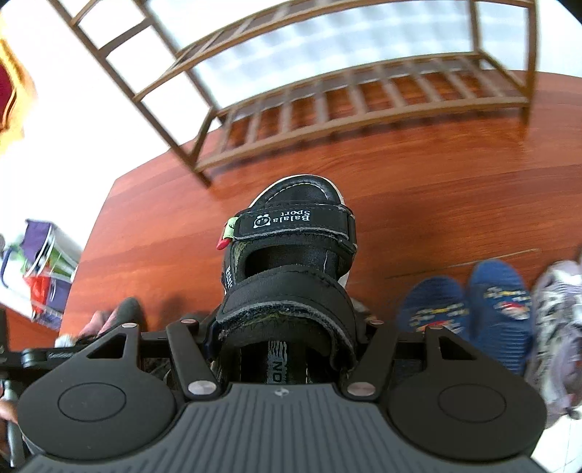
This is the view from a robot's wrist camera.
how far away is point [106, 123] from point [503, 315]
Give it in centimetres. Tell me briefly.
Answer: The direct distance between point [503, 315] and point [106, 123] works out to 100 cm.
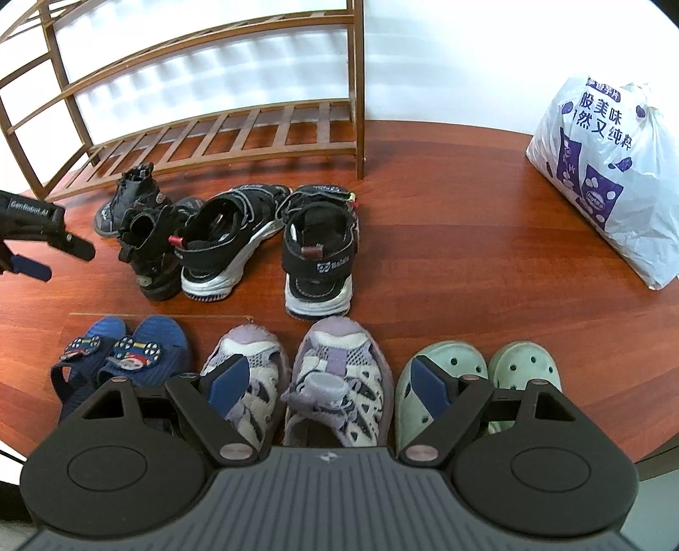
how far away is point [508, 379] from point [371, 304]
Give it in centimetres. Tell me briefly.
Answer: The direct distance between point [371, 304] and point [508, 379] works out to 16 cm.
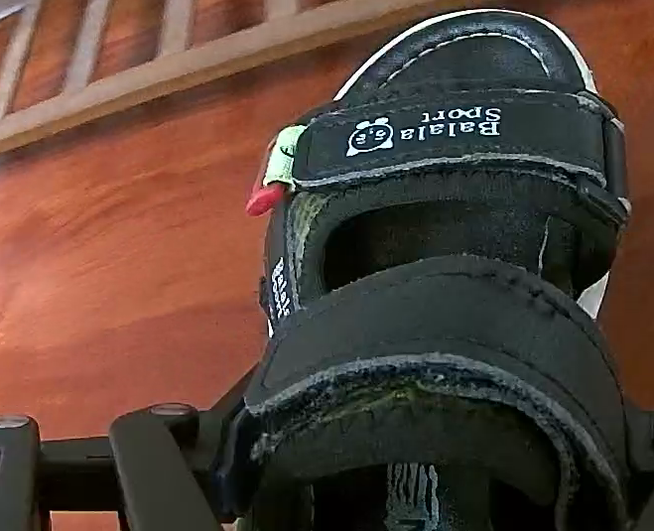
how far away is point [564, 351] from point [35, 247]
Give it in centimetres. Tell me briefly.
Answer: The direct distance between point [35, 247] and point [564, 351] works out to 42 cm.
